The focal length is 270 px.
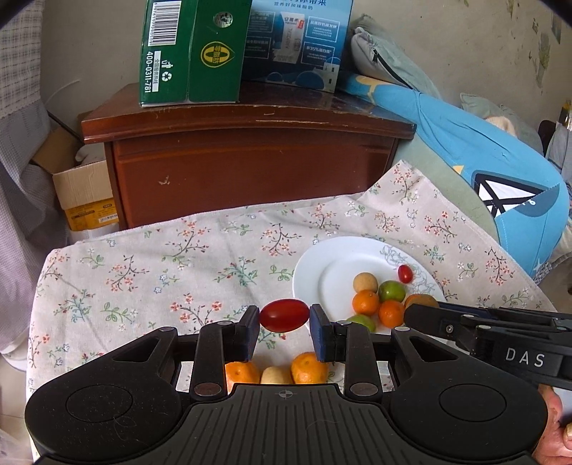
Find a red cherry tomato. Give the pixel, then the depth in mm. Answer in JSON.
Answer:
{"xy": [285, 315], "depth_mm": 149}

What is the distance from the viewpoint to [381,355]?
0.09 metres

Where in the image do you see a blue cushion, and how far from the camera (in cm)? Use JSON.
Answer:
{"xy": [493, 161], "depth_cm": 27.8}

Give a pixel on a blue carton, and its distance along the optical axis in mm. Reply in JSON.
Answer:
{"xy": [296, 39], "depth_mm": 424}

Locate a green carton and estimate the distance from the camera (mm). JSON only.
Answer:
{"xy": [193, 53], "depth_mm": 213}

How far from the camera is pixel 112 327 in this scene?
22.5 cm

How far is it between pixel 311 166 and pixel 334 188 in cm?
7.0

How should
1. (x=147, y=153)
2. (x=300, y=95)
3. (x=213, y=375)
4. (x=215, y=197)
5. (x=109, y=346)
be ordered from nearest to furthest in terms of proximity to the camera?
1. (x=213, y=375)
2. (x=109, y=346)
3. (x=147, y=153)
4. (x=215, y=197)
5. (x=300, y=95)

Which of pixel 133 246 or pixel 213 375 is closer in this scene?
pixel 213 375

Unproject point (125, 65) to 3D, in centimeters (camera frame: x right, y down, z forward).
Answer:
(-40.0, -45.0, 45.7)

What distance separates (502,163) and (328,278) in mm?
296

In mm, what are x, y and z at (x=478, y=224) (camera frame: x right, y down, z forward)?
(284, -34, 322)

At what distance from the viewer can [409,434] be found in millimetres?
41

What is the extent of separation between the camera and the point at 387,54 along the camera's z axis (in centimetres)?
38.6

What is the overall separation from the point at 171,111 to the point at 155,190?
0.11 metres

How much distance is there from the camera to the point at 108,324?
0.23m

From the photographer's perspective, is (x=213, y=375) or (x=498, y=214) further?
(x=498, y=214)

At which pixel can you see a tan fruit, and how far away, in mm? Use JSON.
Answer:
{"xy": [276, 375], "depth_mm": 204}

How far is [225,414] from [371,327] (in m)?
0.23

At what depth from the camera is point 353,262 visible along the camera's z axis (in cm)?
34.8

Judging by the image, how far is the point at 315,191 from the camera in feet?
1.40

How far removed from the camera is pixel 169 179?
0.31 m

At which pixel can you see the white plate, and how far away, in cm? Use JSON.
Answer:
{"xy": [332, 258], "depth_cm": 34.2}
